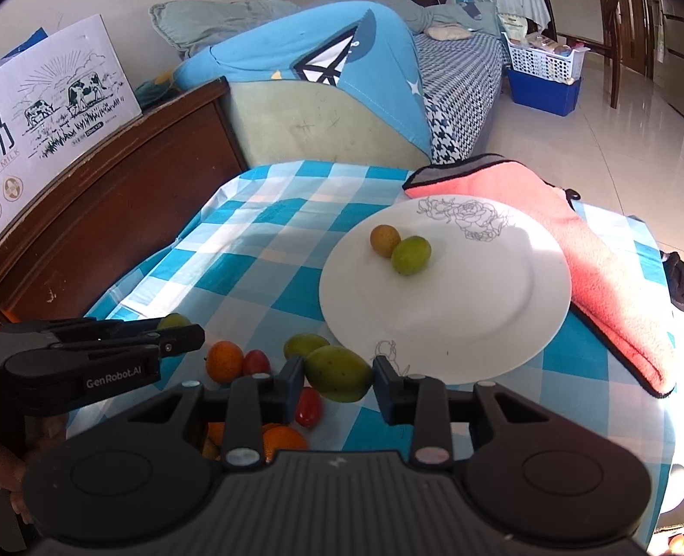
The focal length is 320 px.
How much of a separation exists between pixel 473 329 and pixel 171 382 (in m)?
0.253

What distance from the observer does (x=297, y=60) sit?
35.4 cm

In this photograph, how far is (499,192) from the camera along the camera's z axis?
0.297m

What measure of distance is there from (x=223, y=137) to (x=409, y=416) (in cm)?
51.9

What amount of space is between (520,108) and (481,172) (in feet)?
4.846

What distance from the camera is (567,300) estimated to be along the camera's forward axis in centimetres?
18.9

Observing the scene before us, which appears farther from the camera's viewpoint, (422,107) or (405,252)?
(422,107)

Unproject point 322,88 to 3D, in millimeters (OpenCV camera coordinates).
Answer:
(-25, -253, 376)

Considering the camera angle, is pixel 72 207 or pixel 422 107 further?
pixel 422 107

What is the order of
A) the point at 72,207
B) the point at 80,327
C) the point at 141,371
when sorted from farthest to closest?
the point at 72,207
the point at 80,327
the point at 141,371

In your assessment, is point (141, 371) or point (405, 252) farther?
point (405, 252)

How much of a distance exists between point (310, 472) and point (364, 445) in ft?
0.478

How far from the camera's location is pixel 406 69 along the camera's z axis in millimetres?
329

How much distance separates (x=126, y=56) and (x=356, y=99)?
0.656 meters

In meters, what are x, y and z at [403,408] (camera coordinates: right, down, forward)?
(0.019, 0.040, 0.093)

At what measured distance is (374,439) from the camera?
180 mm

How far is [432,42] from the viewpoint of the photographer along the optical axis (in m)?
1.082

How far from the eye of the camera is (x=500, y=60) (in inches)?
47.42

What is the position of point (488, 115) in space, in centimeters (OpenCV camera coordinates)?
(55.0, -61.2, 100.8)

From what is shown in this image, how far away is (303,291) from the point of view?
289 millimetres

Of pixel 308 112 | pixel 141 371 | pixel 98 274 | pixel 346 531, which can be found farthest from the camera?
pixel 308 112

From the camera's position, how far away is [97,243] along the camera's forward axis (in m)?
0.321

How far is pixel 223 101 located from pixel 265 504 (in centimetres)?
56.5
